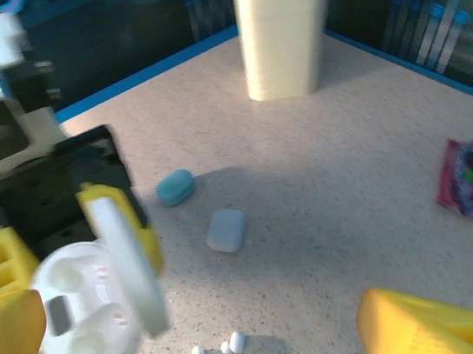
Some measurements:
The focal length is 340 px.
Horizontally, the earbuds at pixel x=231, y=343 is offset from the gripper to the right.
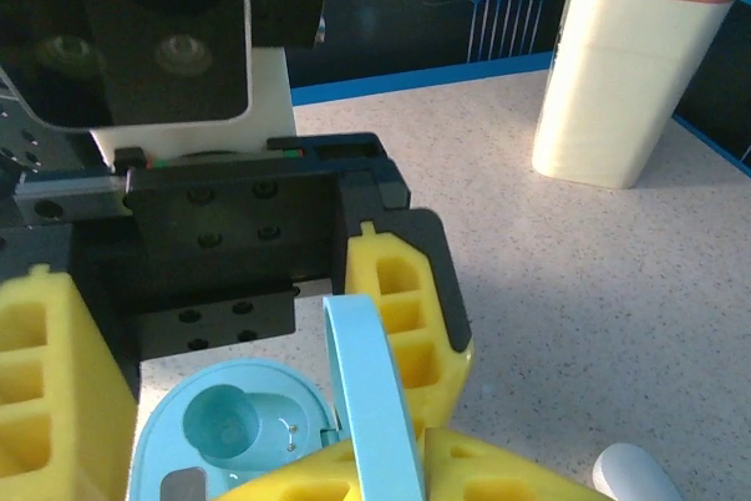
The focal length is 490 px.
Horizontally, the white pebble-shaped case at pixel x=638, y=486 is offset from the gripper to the right.
